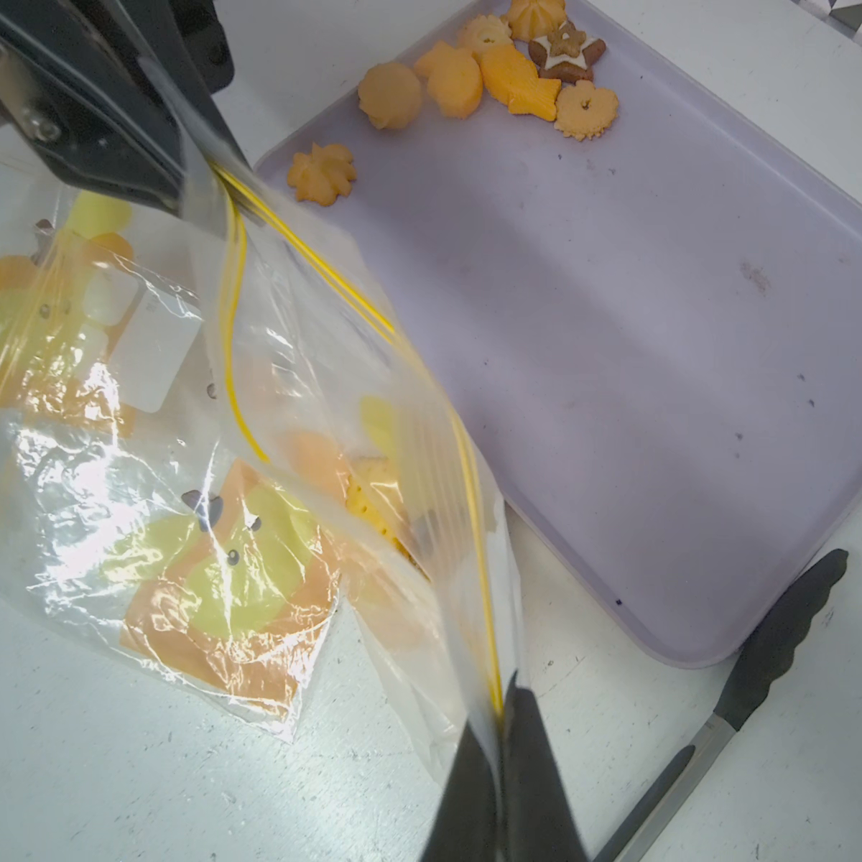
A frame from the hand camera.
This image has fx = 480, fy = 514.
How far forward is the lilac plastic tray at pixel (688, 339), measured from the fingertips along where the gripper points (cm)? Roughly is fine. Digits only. 22
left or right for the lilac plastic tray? right
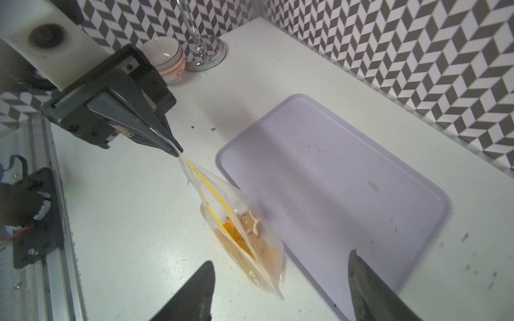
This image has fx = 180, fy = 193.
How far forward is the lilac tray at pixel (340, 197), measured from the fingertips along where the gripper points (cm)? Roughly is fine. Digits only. 22
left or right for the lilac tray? right
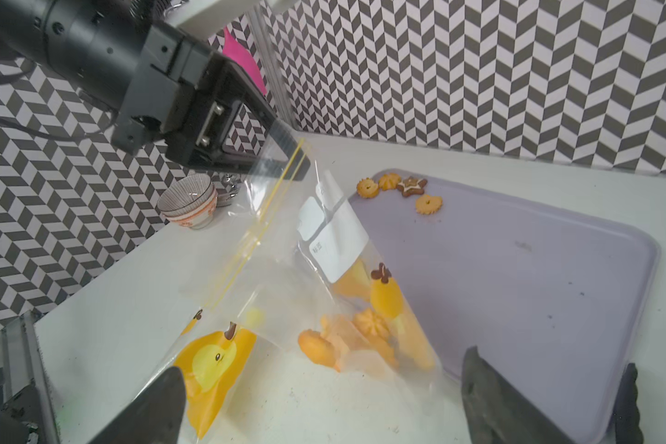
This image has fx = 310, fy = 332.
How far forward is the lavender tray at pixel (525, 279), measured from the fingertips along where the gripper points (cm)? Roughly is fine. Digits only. 22
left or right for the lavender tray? right
